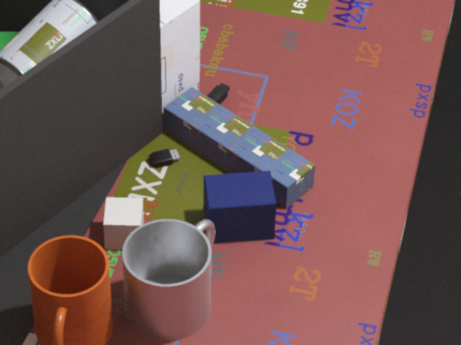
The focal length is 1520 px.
How much distance separates the camera from the box at 238,144?
a: 1.73 m b: 0.89 m
=> a
How much distance separates the camera from the mug at 168,264?
a: 1.63 m b: 0.75 m c: 1.10 m
=> a
How much distance separates the camera from the block at 240,205?
a: 1.64 m b: 3.54 m
=> a
How much distance separates the camera from the plug at 163,157?
a: 2.67 m b: 1.75 m c: 6.21 m d: 4.07 m
=> b
